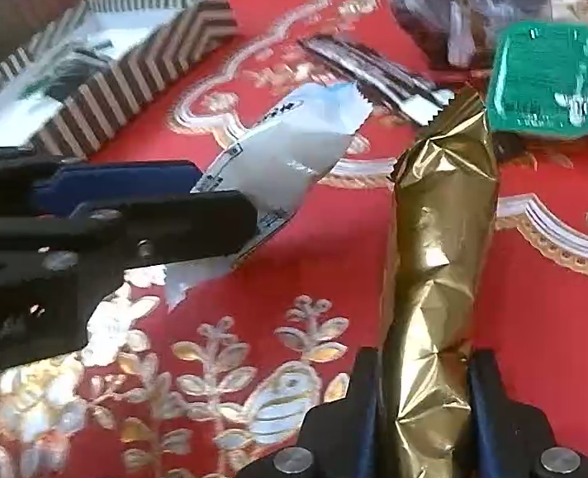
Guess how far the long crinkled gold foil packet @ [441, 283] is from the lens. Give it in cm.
10.6
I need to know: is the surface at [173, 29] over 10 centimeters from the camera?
yes
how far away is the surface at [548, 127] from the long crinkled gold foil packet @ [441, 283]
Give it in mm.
91
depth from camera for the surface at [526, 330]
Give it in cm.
12.9
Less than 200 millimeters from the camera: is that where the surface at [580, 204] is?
yes
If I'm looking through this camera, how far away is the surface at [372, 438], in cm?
8.7
